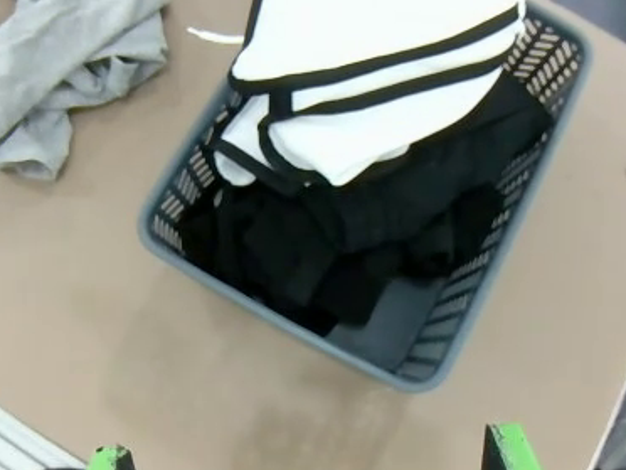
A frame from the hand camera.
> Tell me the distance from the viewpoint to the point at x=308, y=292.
about 15.4 inches
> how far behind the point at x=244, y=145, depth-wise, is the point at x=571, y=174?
about 5.5 inches
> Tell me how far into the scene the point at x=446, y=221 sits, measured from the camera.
about 15.2 inches
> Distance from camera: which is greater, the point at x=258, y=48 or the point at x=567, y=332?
the point at x=567, y=332
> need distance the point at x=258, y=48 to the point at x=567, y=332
about 13.8 inches
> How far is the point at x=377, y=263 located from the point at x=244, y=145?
about 4.6 inches
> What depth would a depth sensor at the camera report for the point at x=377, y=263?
about 15.8 inches
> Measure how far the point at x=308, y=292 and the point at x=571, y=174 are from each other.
about 11.6 inches
